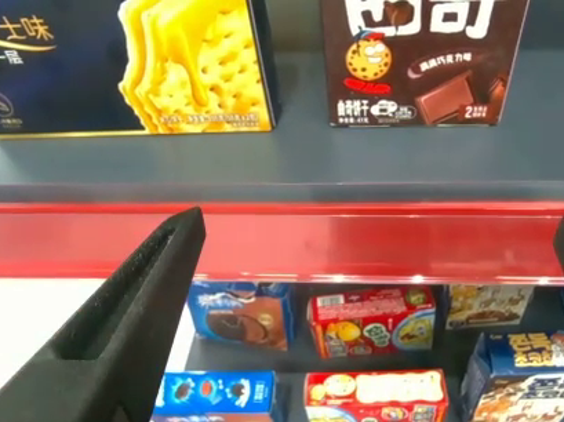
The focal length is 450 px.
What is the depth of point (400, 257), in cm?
20.4
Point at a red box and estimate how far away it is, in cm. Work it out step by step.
Pixel: (368, 322)
Edge pixels: (311, 327), (435, 316)
Size in the image = sqrt((435 - 311)^2 + (327 - 316)^2) = 124 px
True size ≈ 13.8 cm
Distance from the camera = focal length * true size / size in the image = 450 * 13.8 / 124 = 50.1 cm
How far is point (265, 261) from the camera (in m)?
0.208
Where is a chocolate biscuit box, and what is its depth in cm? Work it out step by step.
Pixel: (418, 53)
Edge pixels: (326, 63), (512, 63)
Size in the image = 512 - 326 = 186 px
True size ≈ 8.4 cm
Distance from the camera = focal length * true size / size in the image = 450 * 8.4 / 186 = 20.3 cm
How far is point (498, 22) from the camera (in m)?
0.190
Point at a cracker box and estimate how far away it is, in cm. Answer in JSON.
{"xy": [97, 68], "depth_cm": 21.0}
